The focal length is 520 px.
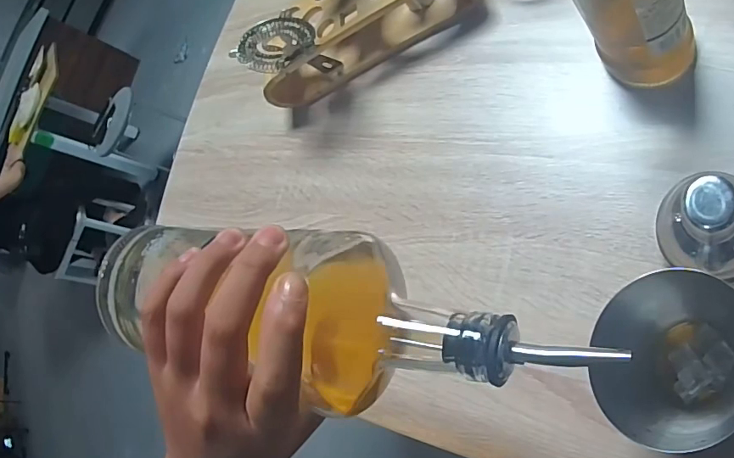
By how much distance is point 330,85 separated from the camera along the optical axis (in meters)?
0.601

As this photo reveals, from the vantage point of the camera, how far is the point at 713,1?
1.165 ft

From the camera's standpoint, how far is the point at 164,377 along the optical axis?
9.34 inches

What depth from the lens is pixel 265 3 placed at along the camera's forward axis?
79.0 centimetres

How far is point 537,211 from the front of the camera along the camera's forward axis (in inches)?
16.35

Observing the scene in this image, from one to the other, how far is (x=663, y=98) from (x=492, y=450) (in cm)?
32.8

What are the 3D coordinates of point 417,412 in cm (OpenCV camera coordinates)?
(4.2, 16.1, 43.8)

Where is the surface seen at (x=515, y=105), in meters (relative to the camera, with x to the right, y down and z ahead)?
(0.131, -0.115, 0.453)

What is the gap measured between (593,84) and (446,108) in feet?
0.476

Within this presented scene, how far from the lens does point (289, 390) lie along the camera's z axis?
202 mm

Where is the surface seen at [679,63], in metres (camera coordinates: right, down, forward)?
(0.243, -0.145, 0.354)

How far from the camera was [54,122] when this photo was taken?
6.331ft

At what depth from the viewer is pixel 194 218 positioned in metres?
0.715

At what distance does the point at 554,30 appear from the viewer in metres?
0.451
